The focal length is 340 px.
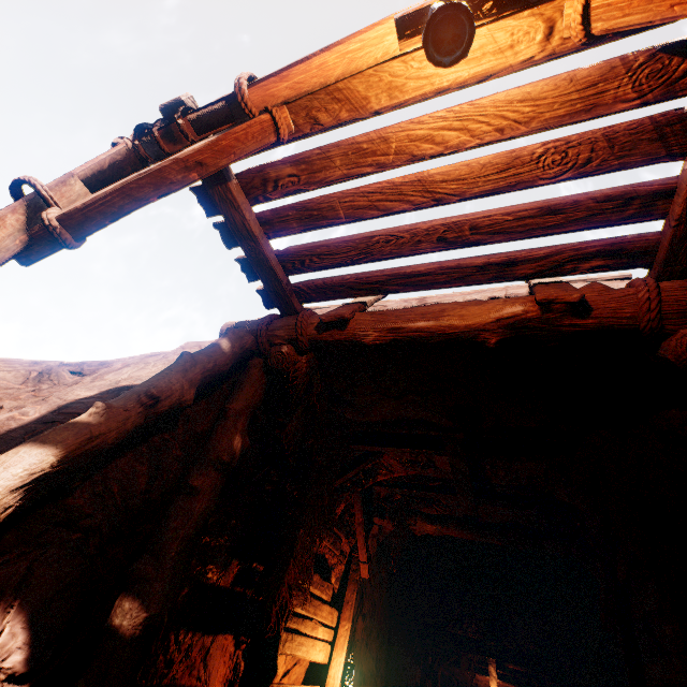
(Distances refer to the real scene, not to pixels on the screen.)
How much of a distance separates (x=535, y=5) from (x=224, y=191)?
8.75ft

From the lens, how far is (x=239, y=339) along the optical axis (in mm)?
4145

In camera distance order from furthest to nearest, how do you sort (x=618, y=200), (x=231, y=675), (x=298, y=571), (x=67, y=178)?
(x=231, y=675) > (x=298, y=571) > (x=618, y=200) > (x=67, y=178)

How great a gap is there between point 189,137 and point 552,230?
10.3 feet

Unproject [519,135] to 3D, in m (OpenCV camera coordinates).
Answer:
(1.31, -1.55, 2.56)

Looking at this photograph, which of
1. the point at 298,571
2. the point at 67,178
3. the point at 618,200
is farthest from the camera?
the point at 298,571

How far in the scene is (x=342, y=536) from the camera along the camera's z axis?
6.60 m

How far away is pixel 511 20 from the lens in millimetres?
2121

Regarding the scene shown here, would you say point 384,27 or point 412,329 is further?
point 412,329

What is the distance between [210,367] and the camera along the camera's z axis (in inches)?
144

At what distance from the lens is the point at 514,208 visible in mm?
2928

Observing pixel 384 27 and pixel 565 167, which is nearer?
pixel 384 27

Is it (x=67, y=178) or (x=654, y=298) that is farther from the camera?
(x=654, y=298)

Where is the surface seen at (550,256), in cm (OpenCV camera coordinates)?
(188, -79, 312)

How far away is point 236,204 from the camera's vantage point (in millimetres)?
3379

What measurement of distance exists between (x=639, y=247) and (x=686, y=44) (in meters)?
1.36

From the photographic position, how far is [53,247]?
241 cm

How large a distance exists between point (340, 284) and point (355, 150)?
1.43 m

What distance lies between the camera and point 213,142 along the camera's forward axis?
2469mm

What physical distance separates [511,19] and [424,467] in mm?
6104

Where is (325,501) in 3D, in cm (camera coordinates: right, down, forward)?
(-25, 220, 477)

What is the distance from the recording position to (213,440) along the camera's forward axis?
367cm

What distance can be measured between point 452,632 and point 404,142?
16385 mm
